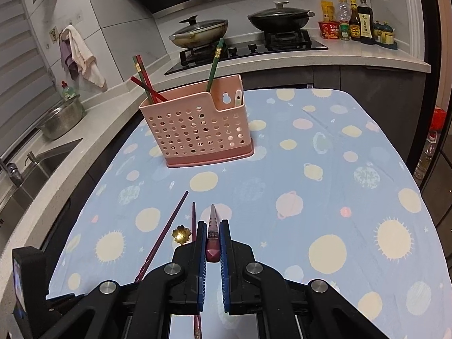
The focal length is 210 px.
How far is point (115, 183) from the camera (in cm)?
44.5
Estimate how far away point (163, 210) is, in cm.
35.1
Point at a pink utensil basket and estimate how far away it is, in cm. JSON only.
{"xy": [196, 128], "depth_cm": 36.2}
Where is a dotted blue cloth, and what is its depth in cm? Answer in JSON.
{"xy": [326, 201], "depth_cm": 27.7}
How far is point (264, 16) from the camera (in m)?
0.723
